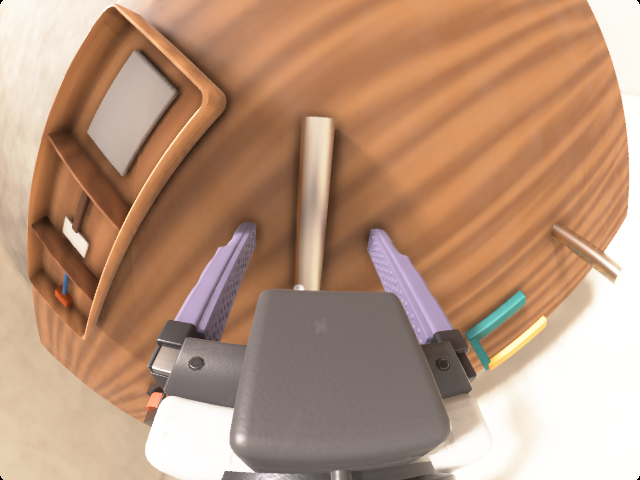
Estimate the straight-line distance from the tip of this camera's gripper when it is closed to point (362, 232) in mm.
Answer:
37

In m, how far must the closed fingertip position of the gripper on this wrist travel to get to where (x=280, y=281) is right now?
0.05

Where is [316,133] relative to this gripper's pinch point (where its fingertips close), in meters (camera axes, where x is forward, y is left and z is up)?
(-0.044, -0.003, 0.057)

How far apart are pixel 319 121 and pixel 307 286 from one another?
0.365ft

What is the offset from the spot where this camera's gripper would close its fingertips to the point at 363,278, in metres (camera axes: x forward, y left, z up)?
(0.026, -0.041, -0.034)

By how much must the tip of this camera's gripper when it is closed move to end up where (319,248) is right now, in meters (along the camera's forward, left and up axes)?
(-0.008, -0.005, -0.008)

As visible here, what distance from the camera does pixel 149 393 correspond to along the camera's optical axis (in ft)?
0.91

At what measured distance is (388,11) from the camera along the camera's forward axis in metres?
0.10

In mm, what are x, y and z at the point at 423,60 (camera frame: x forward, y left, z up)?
(120, -70, 121)

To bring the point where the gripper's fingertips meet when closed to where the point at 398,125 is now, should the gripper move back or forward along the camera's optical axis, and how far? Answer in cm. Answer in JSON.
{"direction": "back", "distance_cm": 2.7}

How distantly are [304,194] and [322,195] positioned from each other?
0.036 ft

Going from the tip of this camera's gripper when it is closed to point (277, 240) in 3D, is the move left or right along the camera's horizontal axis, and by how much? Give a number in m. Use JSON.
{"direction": "left", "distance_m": 0.027}

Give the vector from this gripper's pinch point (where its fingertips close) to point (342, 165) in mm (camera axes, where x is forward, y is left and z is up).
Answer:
(-15, -20, 47)

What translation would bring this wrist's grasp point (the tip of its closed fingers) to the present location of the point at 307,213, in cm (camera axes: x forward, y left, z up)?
(-2.1, 0.3, 1.4)

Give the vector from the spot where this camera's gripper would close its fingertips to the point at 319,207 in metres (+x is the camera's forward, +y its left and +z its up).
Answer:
(-0.023, -0.005, 0.017)

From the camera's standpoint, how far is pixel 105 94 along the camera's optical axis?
10.9 cm

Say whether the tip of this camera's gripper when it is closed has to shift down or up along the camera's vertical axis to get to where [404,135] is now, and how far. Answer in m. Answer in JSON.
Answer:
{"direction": "up", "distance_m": 0.068}

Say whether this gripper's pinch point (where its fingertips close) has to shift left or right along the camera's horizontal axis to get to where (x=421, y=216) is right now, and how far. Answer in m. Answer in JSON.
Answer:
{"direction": "right", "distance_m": 0.082}

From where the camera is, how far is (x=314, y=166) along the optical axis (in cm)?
13.4
